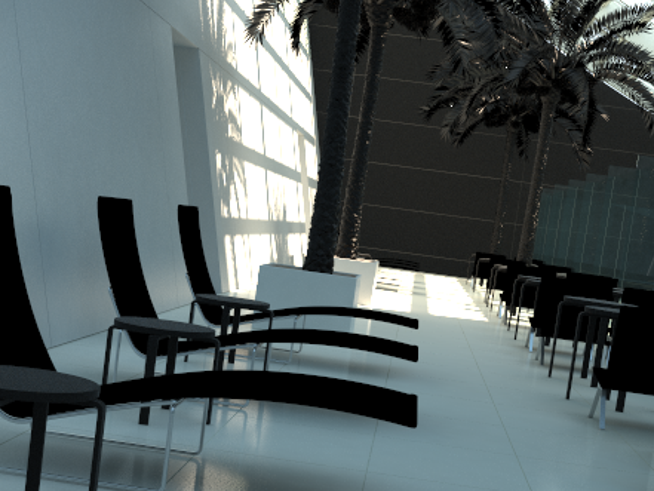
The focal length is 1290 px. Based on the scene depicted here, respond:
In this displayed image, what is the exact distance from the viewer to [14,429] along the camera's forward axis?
20.2 ft

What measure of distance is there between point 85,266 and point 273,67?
673 inches

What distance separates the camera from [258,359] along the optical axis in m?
10.3

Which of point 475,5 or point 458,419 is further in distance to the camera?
point 475,5

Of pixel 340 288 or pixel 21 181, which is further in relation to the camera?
pixel 340 288

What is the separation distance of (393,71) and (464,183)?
12.5 feet

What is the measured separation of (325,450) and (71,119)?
4908 millimetres

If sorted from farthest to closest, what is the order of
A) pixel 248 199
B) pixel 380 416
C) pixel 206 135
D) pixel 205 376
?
pixel 248 199
pixel 206 135
pixel 205 376
pixel 380 416

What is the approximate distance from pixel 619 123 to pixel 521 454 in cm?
3150

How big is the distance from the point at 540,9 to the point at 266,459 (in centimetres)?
2082

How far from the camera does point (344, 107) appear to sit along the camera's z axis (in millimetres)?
13614

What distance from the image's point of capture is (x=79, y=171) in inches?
421

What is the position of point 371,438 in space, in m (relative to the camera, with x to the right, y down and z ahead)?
(0.25, 1.10, 7.28)

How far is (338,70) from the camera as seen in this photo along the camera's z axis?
13.6 metres

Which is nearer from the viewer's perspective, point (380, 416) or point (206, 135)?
point (380, 416)

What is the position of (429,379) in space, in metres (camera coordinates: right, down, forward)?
(0.85, 1.11, 10.66)

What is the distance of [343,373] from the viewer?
10268 mm

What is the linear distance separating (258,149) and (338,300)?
10.6 m

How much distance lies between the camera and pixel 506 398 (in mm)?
10027

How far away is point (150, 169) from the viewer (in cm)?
1360

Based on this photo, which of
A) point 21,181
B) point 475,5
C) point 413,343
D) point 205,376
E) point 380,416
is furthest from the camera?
point 475,5

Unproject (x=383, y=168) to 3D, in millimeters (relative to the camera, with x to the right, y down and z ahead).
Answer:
(1644, -2209, 38213)

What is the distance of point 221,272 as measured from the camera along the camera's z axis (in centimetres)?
1773
